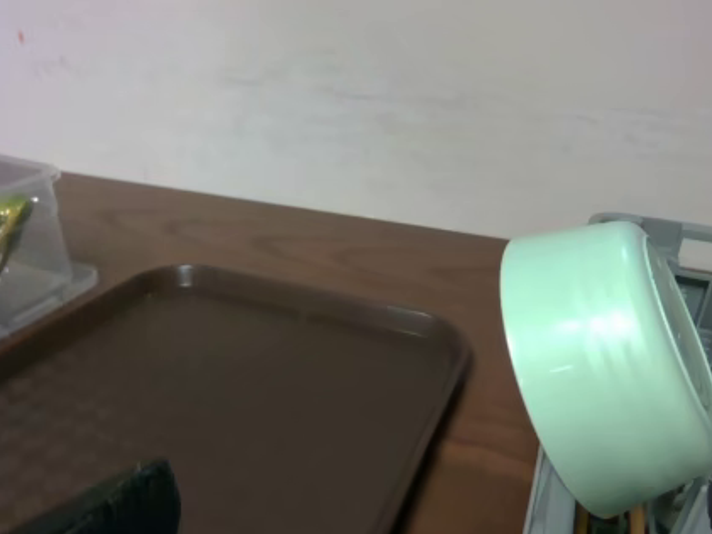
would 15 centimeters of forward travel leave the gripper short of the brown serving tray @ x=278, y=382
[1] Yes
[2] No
1
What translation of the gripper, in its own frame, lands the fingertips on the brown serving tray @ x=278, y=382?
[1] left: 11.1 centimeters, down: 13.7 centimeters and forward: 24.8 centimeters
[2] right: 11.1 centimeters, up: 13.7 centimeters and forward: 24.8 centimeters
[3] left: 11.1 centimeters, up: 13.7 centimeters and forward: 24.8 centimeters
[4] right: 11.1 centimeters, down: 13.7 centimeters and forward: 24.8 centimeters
1
